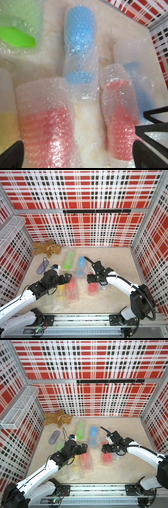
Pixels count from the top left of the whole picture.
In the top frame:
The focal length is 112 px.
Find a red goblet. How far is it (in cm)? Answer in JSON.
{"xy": [123, 132], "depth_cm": 25.6}
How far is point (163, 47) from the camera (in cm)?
67.1
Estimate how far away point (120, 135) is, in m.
0.257
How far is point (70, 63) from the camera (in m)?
0.257
